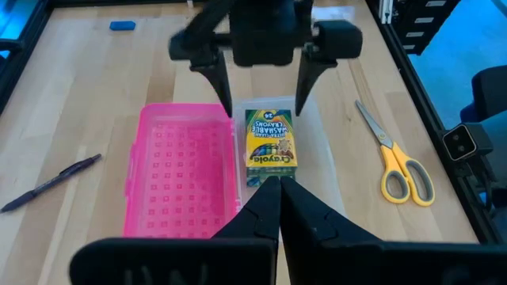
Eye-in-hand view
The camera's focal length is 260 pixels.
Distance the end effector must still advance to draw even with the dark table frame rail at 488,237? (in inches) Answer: roughly 7.1 inches
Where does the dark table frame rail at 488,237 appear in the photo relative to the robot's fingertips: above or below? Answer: below
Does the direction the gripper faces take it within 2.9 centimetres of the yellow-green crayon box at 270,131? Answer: nope
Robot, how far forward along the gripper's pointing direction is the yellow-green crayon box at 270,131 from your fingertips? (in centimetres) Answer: roughly 26.7 centimetres
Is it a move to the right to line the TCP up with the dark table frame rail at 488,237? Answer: yep
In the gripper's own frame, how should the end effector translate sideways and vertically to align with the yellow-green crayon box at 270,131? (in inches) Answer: right 0.4 inches; down 2.1 inches
